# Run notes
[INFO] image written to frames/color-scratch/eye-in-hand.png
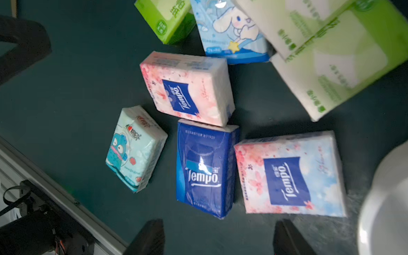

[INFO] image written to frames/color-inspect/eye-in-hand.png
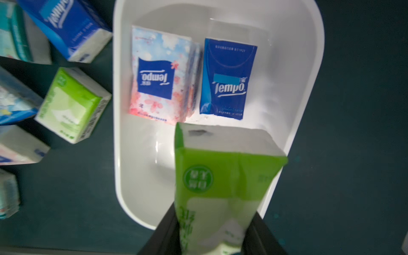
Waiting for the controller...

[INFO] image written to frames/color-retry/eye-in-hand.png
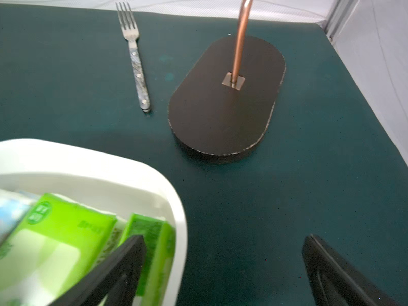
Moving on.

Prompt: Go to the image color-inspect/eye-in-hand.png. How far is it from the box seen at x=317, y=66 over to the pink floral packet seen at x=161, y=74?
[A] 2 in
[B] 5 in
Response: B

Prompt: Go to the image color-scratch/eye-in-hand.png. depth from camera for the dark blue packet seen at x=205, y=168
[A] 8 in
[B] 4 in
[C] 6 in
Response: A

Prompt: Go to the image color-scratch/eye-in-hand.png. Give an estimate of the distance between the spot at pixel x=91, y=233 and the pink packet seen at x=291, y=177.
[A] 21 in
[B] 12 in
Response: B

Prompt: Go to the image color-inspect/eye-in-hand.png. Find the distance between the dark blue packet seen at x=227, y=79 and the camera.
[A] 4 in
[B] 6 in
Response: B

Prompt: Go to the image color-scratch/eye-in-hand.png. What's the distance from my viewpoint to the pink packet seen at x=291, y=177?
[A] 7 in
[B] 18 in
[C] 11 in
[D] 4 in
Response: A

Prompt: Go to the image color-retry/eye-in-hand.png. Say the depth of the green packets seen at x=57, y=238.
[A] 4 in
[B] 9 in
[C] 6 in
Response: A

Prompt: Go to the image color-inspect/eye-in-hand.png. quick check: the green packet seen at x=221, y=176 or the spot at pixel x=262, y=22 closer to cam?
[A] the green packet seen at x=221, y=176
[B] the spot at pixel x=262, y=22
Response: A

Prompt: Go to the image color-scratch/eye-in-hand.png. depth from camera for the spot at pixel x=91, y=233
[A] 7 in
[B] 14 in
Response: B

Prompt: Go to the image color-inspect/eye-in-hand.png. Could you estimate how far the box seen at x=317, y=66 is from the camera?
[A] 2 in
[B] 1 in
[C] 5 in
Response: C

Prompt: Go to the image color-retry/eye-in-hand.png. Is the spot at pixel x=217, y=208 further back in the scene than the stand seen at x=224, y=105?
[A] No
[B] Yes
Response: A

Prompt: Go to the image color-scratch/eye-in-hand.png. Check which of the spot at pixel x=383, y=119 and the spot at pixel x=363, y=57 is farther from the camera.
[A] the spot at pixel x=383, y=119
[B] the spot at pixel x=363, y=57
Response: A

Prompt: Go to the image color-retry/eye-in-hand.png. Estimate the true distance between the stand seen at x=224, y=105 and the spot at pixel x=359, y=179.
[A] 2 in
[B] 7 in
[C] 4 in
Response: B

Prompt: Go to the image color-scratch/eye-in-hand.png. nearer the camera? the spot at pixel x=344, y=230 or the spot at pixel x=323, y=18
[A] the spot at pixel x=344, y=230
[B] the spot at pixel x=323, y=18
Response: B

